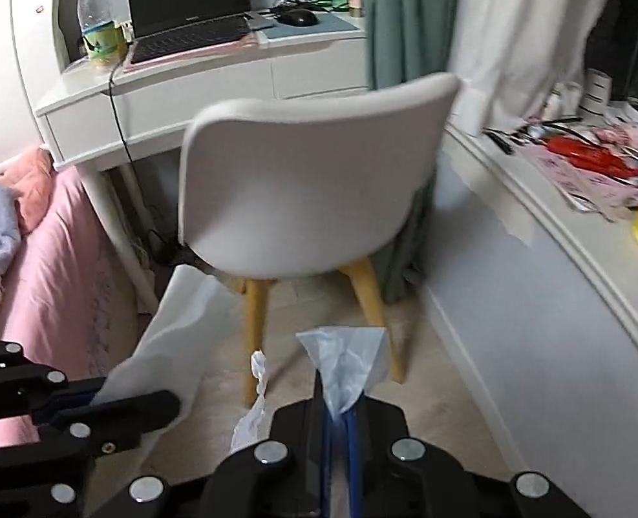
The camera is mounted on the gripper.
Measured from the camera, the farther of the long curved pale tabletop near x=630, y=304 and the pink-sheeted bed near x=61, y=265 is the pink-sheeted bed.
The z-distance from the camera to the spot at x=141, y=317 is 115.6 centimetres.
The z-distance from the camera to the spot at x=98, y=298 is 83.3 centimetres.
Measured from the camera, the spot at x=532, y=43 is 53.0 centimetres away.
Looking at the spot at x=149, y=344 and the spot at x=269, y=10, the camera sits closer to the spot at x=149, y=344.
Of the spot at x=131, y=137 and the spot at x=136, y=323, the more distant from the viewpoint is the spot at x=136, y=323.
